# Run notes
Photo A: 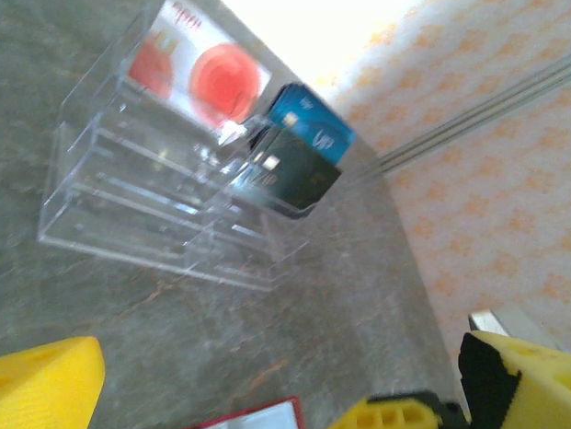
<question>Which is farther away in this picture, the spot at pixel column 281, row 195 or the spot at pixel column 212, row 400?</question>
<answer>It's the spot at pixel column 281, row 195.</answer>
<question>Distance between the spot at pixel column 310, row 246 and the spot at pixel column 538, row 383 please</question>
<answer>It's about 37.2 cm.</answer>
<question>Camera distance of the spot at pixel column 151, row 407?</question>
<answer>Roughly 20.3 cm from the viewpoint.</answer>
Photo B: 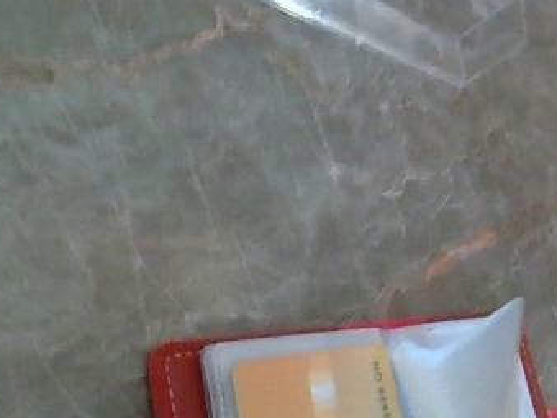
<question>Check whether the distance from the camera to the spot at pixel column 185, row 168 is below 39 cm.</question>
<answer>yes</answer>
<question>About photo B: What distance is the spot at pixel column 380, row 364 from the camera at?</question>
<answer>Maybe 17.0 cm.</answer>
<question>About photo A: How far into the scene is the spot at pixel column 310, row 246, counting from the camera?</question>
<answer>Roughly 43.8 cm from the viewpoint.</answer>
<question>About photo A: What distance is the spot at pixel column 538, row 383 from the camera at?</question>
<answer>Looks like 6.6 cm.</answer>
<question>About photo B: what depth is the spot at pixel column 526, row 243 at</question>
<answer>About 26.8 cm from the camera.</answer>
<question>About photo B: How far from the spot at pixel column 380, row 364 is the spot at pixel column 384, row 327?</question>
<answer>It's about 2.1 cm.</answer>
